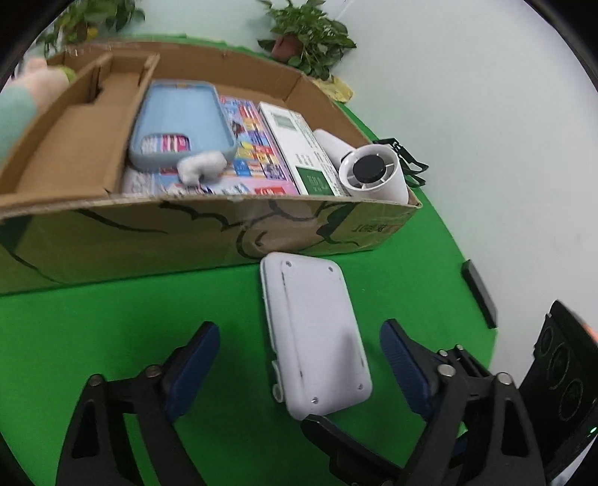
Camera distance of the cardboard box near (x=149, y=239)?
a: 19.3cm
b: 89.8cm
c: 9.0cm
d: 41.7cm
-> c: 9.0cm
i need the depth for the white fan near (x=373, y=172)
a: 4.9cm
b: 18.1cm
c: 9.4cm
-> b: 18.1cm
What's the depth of the blue phone case near (x=179, y=123) in this frame?
a: 23.2cm
b: 14.6cm
-> b: 14.6cm
Compare the depth of the colourful book near (x=254, y=150) and the white-green carton near (x=299, y=150). Which is farther?
a: the white-green carton
b: the colourful book
-> a: the white-green carton
depth check: the spot at pixel (x=372, y=80) vs the black bar near (x=480, y=295), which is farther
a: the black bar near (x=480, y=295)
b: the spot at pixel (x=372, y=80)
-> b: the spot at pixel (x=372, y=80)
How far into the scene is the spot at pixel (x=385, y=395), counting from the camera?
a: 15.8cm
b: 34.5cm
-> a: 15.8cm
What's the camera's distance to the spot at pixel (x=188, y=378)?
a: 7.1cm
b: 4.4cm
-> a: 7.1cm
Give me the range from the camera to the spot at pixel (x=232, y=388).
a: 11.0cm
b: 108.9cm
c: 50.7cm
d: 23.6cm
-> a: 11.0cm
